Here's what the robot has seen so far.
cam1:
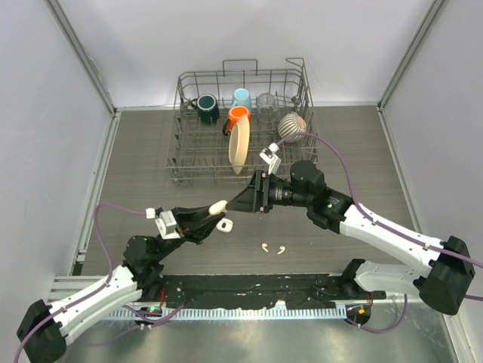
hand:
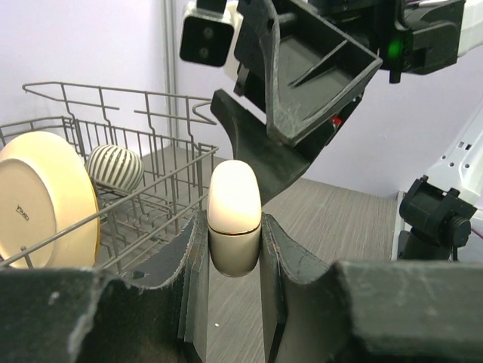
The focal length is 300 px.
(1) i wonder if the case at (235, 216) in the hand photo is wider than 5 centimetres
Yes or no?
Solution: no
